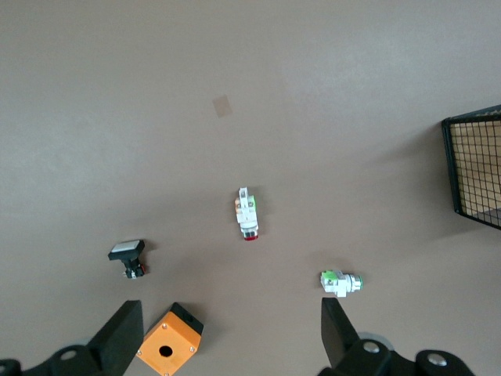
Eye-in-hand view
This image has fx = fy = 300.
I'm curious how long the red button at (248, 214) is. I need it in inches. About 3.3 inches
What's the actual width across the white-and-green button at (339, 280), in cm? About 4.0 centimeters
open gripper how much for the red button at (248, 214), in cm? About 3.3 centimeters
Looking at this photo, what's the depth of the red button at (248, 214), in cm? About 46.9 centimeters
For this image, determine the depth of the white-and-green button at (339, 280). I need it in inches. About 19.3 inches
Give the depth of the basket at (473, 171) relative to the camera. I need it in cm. About 44.8 centimeters
